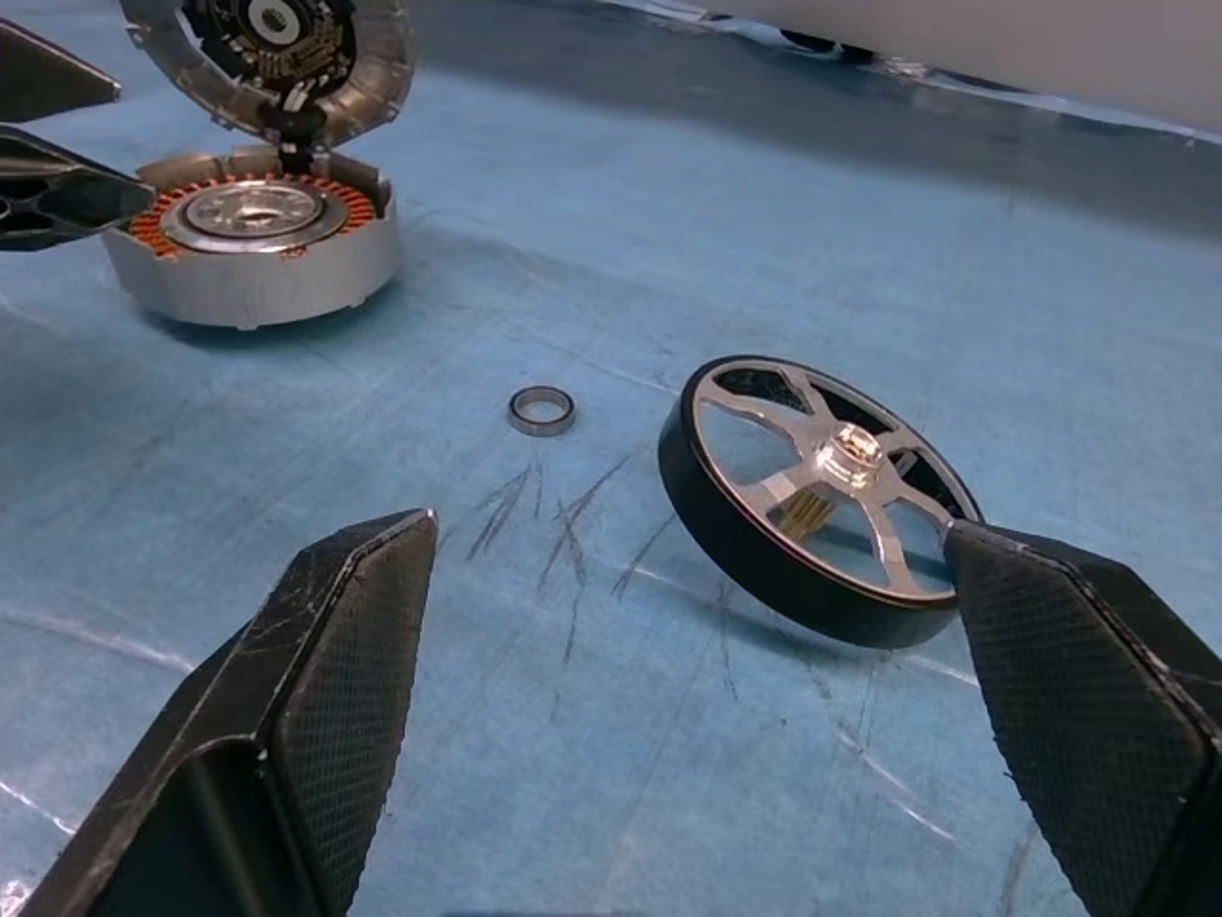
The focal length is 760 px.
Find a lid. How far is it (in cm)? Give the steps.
Pixel: (287, 71)
Endpoints: (167, 73), (411, 73)
Size in pixels = 411 - 167 = 244 px
Real size ≈ 8.2 cm
Depth = focal length * real size / size in pixels = 760 * 8.2 / 244 = 25.5 cm
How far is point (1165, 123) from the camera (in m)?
0.530
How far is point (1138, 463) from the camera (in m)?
0.241
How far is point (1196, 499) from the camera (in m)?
0.229
